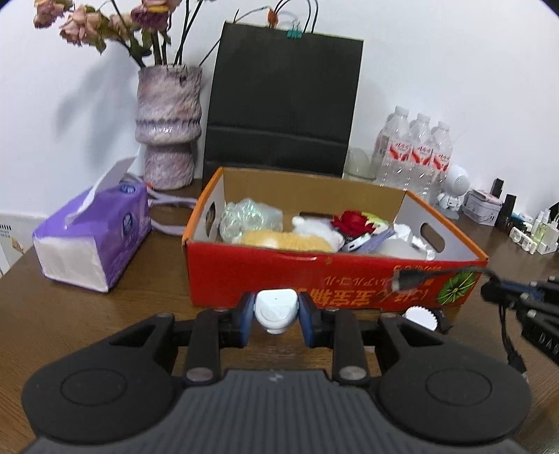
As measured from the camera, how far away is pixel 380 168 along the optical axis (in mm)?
540

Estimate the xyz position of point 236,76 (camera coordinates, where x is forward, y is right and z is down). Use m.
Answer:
(0.389, -0.071, -0.274)

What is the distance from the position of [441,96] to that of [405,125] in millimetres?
161

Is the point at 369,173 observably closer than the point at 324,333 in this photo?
No

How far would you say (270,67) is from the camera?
38.9 centimetres

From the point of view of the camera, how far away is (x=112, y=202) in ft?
0.805

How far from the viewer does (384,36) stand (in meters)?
0.430

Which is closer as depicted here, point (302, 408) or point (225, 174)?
point (302, 408)

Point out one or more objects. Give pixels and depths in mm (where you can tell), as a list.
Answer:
- white ridged cap (421, 318)
- small white plastic case (275, 310): 129 mm
- white figurine (454, 188): 548 mm
- black paper bag (283, 104): 418 mm
- purple tissue box (94, 238): 196 mm
- red cardboard box (335, 275): 219 mm

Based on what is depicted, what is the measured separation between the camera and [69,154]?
0.525 m

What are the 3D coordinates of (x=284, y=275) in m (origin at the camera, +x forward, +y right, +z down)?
(0.216, 0.006, 0.034)

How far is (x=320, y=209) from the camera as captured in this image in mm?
443

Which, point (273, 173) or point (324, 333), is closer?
point (324, 333)

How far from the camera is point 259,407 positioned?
48mm

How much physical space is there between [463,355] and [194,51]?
628 mm

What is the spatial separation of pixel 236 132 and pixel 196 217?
258mm

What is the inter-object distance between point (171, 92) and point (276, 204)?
278 mm

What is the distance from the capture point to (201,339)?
76 mm
